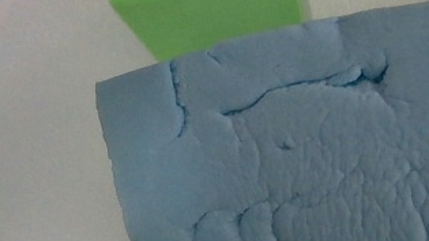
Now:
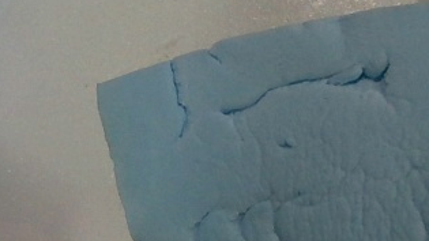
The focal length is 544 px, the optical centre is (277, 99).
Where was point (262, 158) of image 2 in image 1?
moved
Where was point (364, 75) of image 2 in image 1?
moved
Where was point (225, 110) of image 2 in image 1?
moved
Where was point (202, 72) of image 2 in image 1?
moved
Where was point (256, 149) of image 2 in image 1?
moved
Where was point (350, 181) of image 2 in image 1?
moved
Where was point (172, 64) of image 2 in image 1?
moved
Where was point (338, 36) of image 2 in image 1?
moved
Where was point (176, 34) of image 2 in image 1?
out of view
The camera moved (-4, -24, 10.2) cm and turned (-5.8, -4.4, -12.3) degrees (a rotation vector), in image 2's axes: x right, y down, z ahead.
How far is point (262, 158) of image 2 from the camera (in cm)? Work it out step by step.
In image 1: it moved, so can't triangulate
Depth ~ 7.0 cm
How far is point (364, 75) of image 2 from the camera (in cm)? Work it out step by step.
In image 1: it moved, so can't triangulate
Depth ~ 7.1 cm
